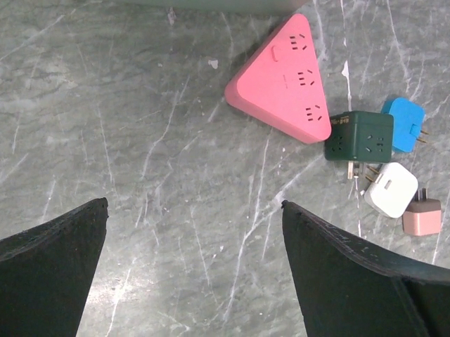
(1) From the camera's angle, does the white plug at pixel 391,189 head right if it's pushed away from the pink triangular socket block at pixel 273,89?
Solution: yes
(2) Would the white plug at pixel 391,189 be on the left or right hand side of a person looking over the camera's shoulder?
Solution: right
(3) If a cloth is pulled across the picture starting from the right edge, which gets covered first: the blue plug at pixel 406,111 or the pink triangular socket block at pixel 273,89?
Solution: the blue plug
